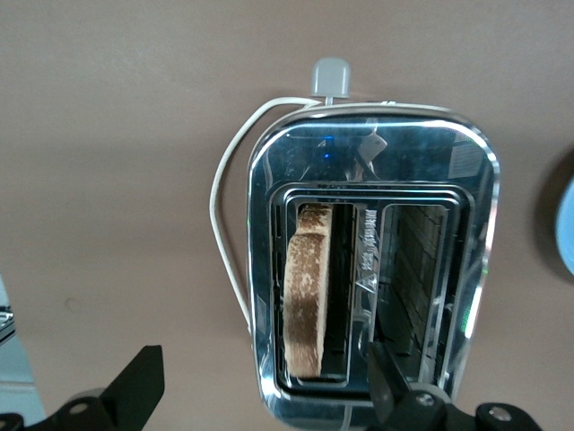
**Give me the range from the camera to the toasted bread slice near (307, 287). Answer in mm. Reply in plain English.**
The estimated depth of the toasted bread slice near (307, 287) from the camera is 182 mm.

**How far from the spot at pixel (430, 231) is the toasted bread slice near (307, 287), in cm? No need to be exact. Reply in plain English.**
In the real scene, the toasted bread slice near (307, 287) and the spot at pixel (430, 231) are separated by 9 cm, point to point.

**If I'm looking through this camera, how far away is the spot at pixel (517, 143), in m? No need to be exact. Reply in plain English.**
The camera is separated from the spot at pixel (517, 143) by 0.36 m.

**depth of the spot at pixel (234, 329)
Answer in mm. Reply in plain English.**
The spot at pixel (234, 329) lies at roughly 463 mm from the camera.

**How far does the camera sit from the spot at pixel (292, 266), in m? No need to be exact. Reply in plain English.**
The spot at pixel (292, 266) appears at a camera distance of 0.18 m.

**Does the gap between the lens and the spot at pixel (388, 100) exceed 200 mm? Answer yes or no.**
Yes.

